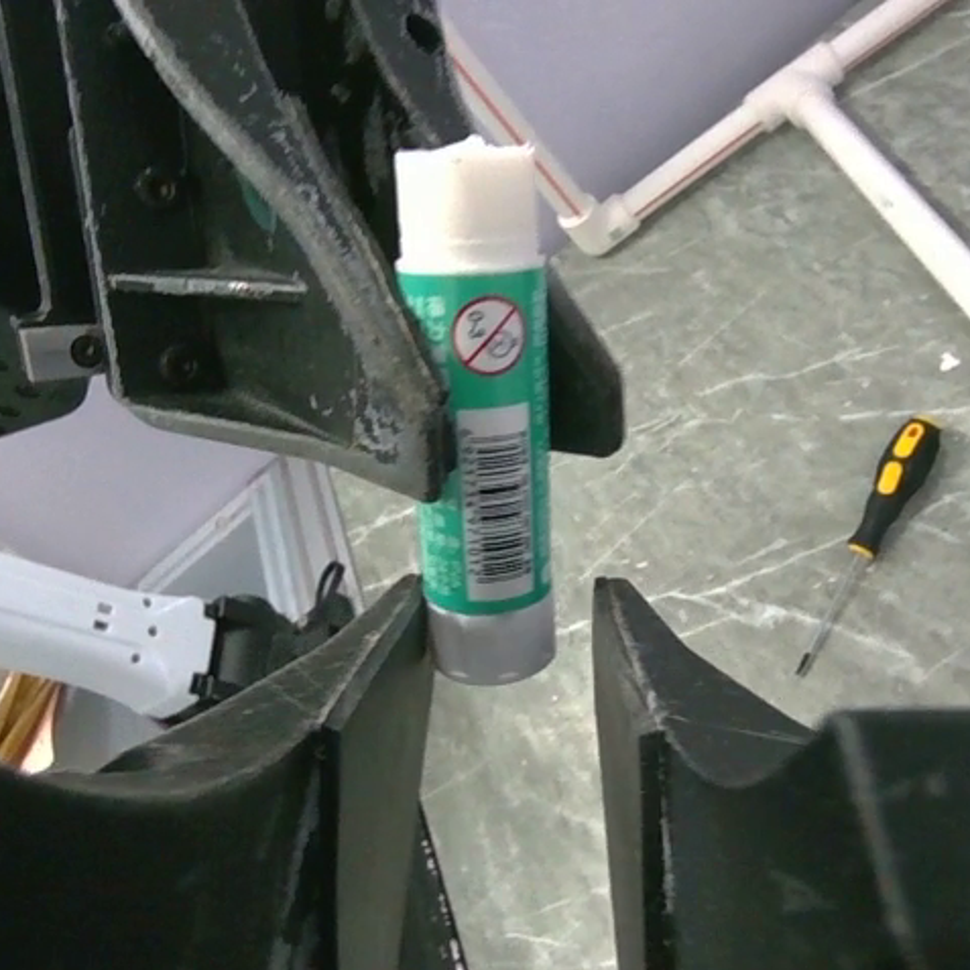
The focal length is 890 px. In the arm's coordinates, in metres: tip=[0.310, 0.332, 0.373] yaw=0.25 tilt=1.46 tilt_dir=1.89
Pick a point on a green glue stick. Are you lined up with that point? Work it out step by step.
Green glue stick: at (472, 269)
Going straight down, the gripper lands at: (516, 594)
Offset right in the picture ≈ 0.028 m (measured parallel to the ground, though from here the point appears left of the landing spot)
Offset up in the picture ≈ 0.016 m
Picture right, in the arm's axes = (cos(yaw), sin(yaw)) = (cos(0.25), sin(0.25)) = (0.969, 0.247)
Picture up, in the arm's axes = (-sin(yaw), cos(yaw)) = (-0.247, 0.969)
Move = offset right * picture right + offset up * picture up = 0.028 * (0.969, 0.247) + 0.016 * (-0.247, 0.969) = (0.023, 0.022) m
Goal = tip + move = (0.310, 0.332) + (0.023, 0.022) = (0.333, 0.354) m
Length of the move = sqrt(0.023^2 + 0.022^2) = 0.032 m
Lined up (within 0.02 m)? 0.032 >= 0.02, so no
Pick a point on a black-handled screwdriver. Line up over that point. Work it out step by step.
Black-handled screwdriver: at (910, 456)
Going straight down, the gripper lands at: (516, 594)
Offset right in the picture ≈ 0.031 m
Offset up in the picture ≈ 0.210 m
Picture right, in the arm's axes = (cos(yaw), sin(yaw)) = (cos(0.25), sin(0.25)) = (0.969, 0.247)
Picture up, in the arm's axes = (-sin(yaw), cos(yaw)) = (-0.247, 0.969)
Move = offset right * picture right + offset up * picture up = 0.031 * (0.969, 0.247) + 0.210 * (-0.247, 0.969) = (-0.022, 0.211) m
Goal = tip + move = (0.310, 0.332) + (-0.022, 0.211) = (0.288, 0.543) m
Length of the move = sqrt((-0.022)^2 + 0.211^2) = 0.212 m
Lined up before the move (within 0.02 m)? 0.212 >= 0.02, so no
